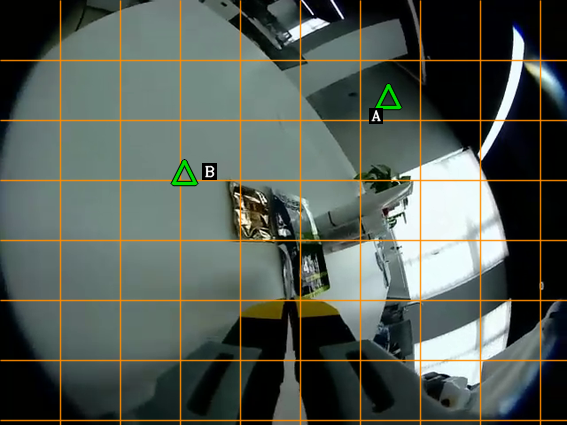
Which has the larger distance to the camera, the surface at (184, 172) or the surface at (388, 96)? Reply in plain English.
Comparing how far the surface at (184, 172) and the surface at (388, 96) are from the camera, the farther is the surface at (388, 96).
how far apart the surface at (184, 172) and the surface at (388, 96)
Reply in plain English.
The vector from the surface at (184, 172) to the surface at (388, 96) has a length of 3572 mm.
